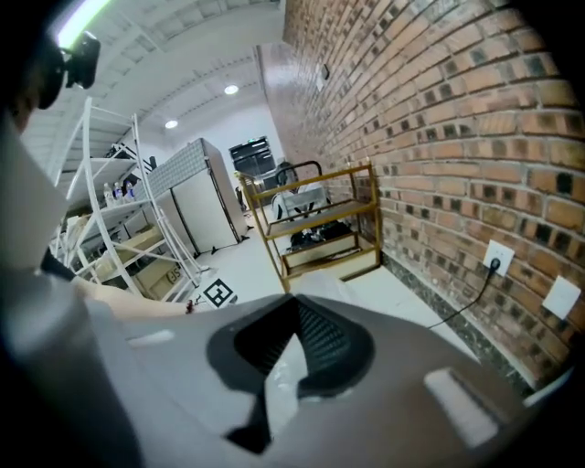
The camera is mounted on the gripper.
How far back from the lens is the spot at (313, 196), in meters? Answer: 1.527m
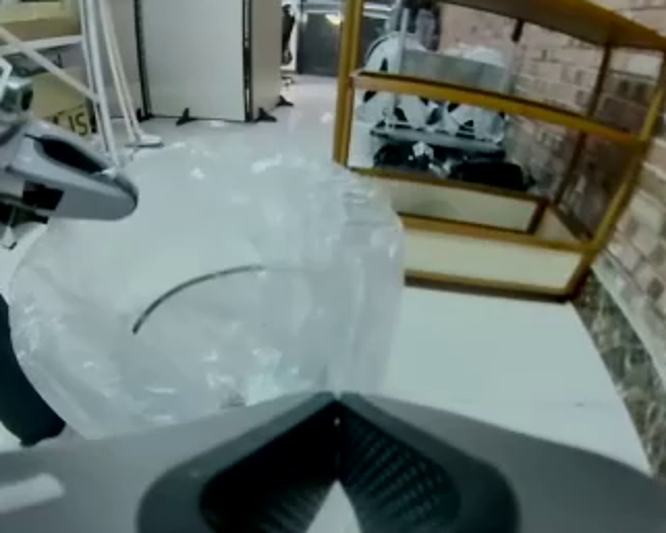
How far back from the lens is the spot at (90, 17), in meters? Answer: 0.758m
